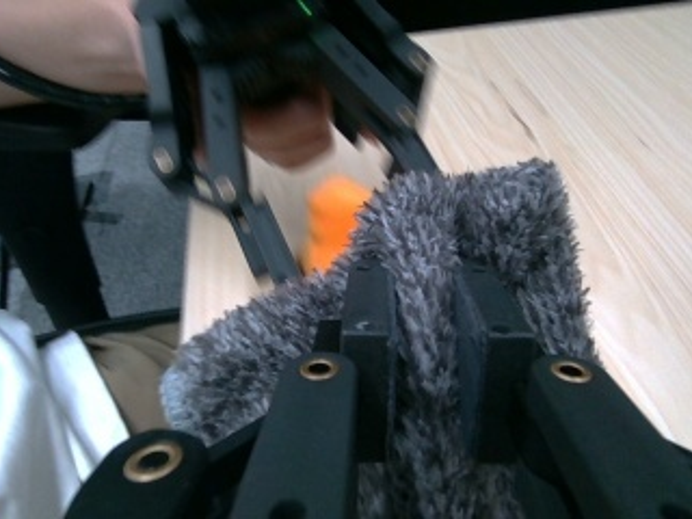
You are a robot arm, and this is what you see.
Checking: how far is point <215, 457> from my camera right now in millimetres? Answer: 65
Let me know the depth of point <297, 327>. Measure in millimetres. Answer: 97
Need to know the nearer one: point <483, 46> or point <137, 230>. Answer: point <483, 46>
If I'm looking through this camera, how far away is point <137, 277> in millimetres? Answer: 1175
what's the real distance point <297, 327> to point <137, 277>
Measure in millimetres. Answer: 1189
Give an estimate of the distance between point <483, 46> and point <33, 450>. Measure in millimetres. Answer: 488
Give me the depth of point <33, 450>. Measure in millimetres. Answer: 267
